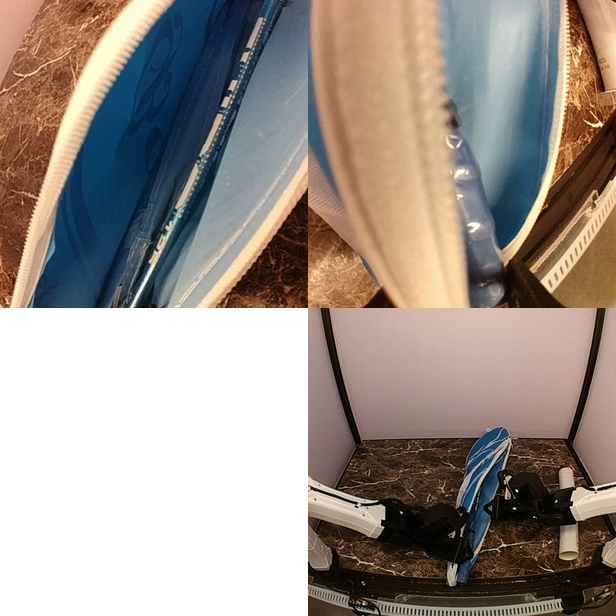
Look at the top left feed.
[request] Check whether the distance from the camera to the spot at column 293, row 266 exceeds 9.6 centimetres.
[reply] yes
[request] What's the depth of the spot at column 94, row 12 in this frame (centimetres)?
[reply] 42.8 centimetres
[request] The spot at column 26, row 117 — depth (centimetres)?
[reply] 43.9 centimetres
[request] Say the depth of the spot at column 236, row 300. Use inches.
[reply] 6.8 inches
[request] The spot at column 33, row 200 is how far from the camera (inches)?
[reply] 13.7 inches
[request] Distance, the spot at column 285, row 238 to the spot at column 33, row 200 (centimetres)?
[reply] 30.4 centimetres
